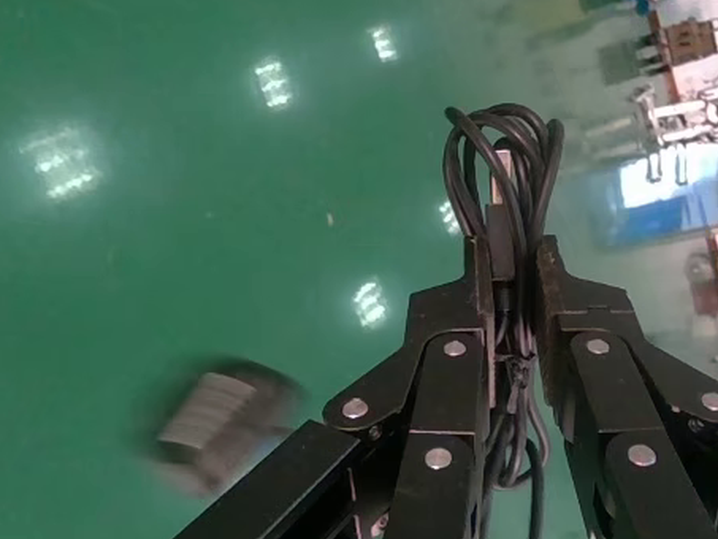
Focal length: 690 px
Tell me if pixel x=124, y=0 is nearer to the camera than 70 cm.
No.
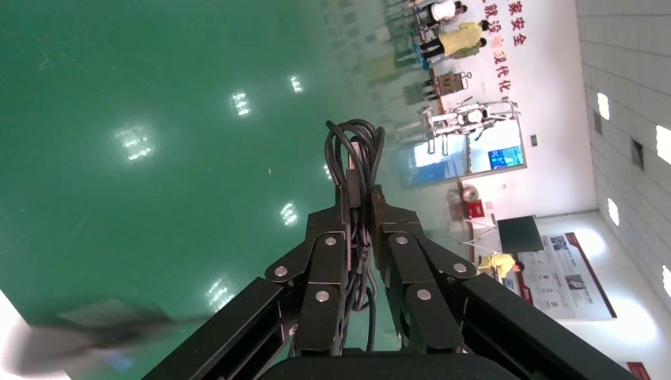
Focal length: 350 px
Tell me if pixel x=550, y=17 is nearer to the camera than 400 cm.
No.
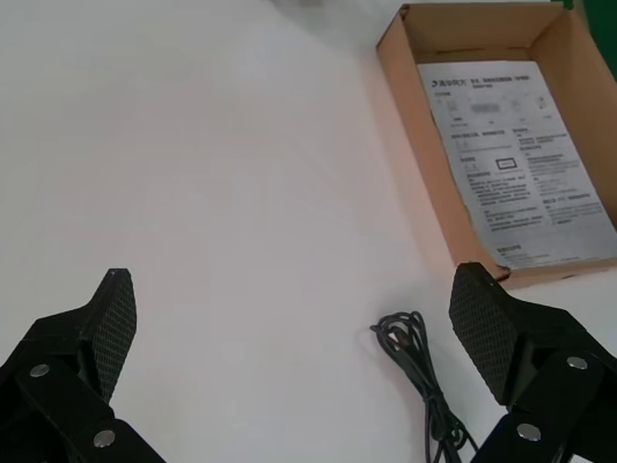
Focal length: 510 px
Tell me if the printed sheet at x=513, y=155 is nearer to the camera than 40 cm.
No.
